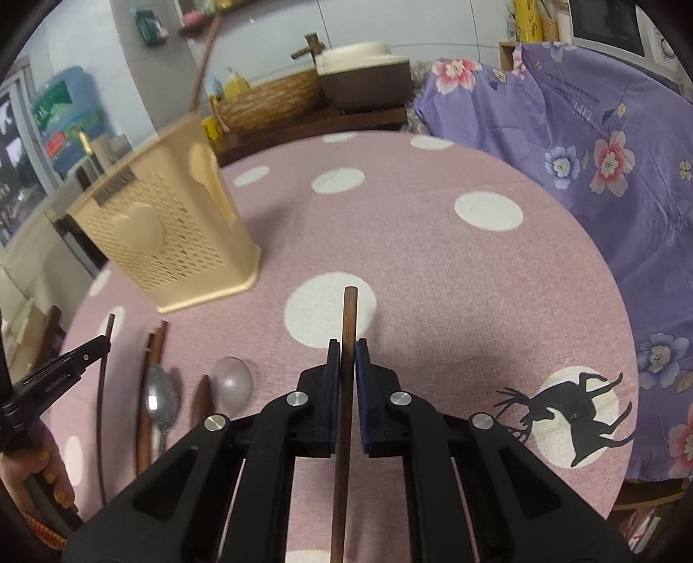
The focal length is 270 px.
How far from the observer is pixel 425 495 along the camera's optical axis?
3.9 cm

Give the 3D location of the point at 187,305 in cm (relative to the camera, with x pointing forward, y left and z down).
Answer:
(23.5, 16.2, 2.7)

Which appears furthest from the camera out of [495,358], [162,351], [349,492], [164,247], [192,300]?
[192,300]

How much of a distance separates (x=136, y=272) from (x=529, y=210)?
0.395 metres

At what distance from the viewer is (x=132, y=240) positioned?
16.8 cm

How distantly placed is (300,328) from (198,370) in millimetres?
96

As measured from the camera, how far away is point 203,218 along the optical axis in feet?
0.572

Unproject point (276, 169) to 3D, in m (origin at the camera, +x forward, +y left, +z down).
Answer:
(0.417, 0.120, -0.187)

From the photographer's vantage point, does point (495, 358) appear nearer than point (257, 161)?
Yes

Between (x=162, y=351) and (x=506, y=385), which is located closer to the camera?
(x=506, y=385)

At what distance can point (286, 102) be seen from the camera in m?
0.604

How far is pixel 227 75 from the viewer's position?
0.807 metres

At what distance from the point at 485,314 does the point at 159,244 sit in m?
0.255

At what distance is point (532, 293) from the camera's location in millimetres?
162

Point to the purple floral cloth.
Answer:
[607, 130]

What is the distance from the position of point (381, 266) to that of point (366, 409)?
15.3cm

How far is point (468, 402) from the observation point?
0.130 meters

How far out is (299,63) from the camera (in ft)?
2.589

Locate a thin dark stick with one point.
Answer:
(99, 413)

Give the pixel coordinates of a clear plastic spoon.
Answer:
[232,383]

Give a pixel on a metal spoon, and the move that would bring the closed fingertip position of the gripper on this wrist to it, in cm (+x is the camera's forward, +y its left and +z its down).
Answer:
[161, 402], offset (2.2, 14.3, 5.8)
